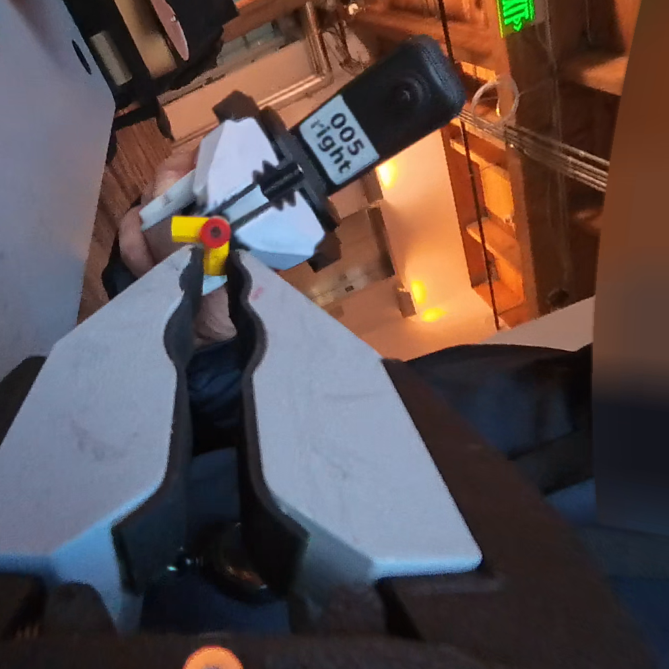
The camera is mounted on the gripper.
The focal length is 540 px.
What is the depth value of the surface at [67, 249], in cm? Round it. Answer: Around 25 cm.
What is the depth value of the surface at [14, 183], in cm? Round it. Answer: Around 21 cm.
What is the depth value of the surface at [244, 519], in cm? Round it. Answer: Around 8 cm.
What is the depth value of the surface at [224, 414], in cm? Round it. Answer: Around 36 cm.
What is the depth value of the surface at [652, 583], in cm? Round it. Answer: Around 26 cm.
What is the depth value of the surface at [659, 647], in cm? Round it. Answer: Around 24 cm.
